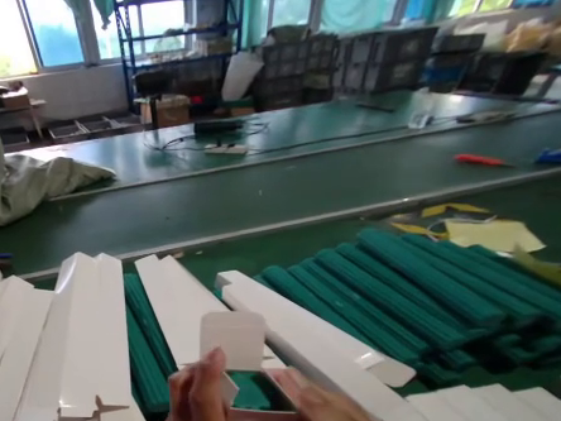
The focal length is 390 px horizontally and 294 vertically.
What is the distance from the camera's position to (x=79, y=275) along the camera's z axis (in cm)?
53.8

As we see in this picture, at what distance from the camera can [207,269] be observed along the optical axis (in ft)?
2.986

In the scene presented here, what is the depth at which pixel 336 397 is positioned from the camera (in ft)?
0.779

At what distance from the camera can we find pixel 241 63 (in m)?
7.429

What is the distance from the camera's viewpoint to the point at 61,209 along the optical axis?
1335mm

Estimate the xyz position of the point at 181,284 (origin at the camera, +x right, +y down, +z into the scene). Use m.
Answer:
(-0.163, 0.165, 0.669)

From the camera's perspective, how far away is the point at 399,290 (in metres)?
0.749

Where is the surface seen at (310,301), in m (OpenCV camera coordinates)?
(0.057, 0.216, 0.746)

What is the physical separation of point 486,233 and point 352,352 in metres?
0.842

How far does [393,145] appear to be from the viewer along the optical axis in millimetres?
2175

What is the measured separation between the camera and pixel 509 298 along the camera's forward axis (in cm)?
72.6

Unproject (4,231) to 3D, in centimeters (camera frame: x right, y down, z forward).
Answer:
(-90.7, 5.2, 113.3)

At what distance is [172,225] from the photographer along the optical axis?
4.043 ft
